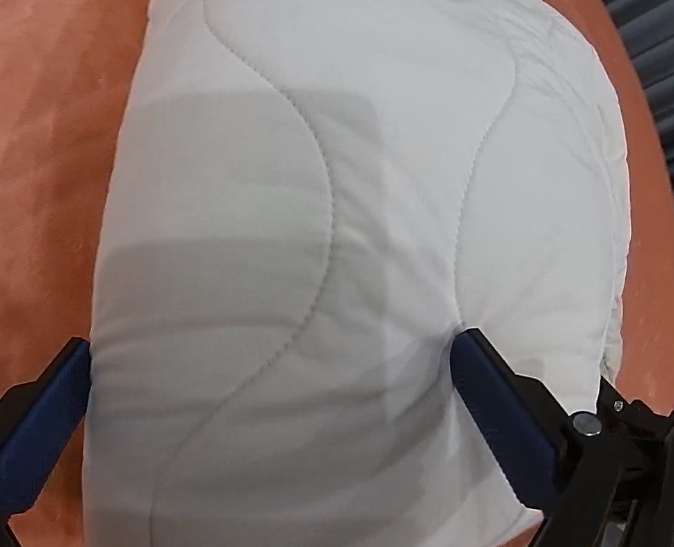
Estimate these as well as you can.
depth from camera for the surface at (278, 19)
110 mm
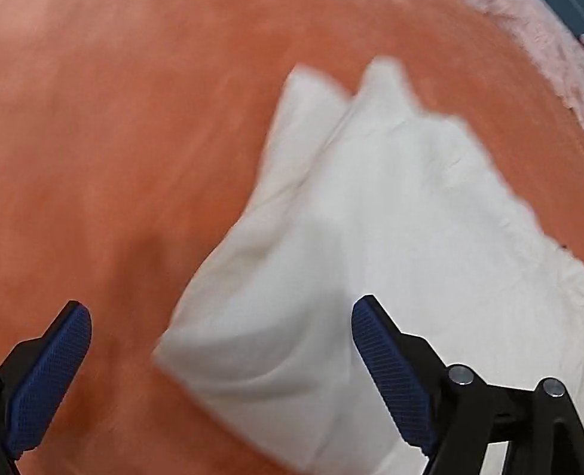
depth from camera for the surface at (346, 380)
140 mm
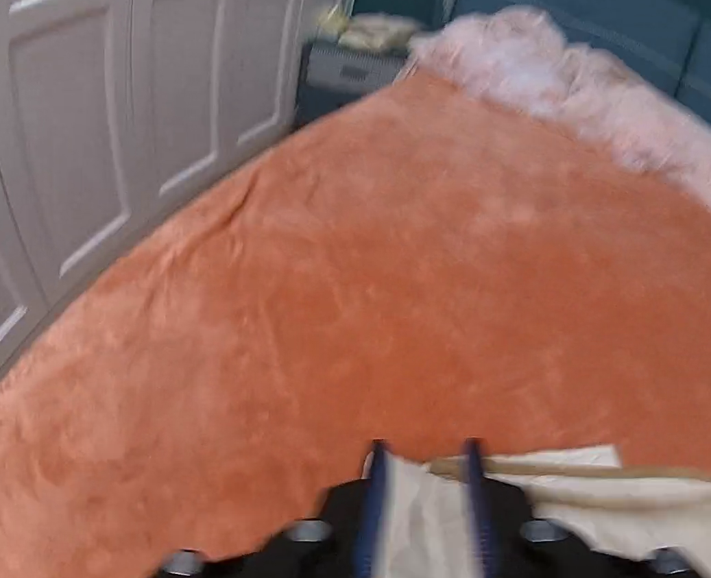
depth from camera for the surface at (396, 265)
442 mm
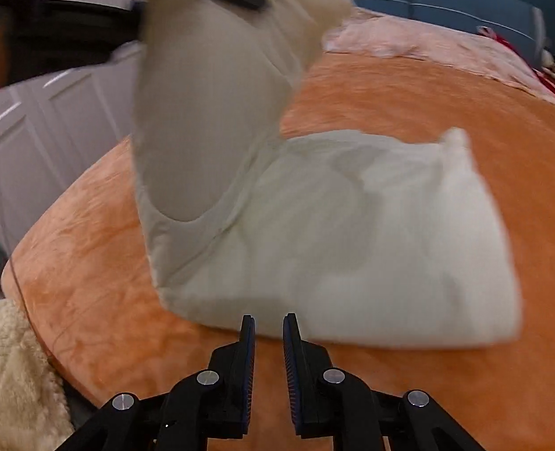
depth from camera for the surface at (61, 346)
211 mm
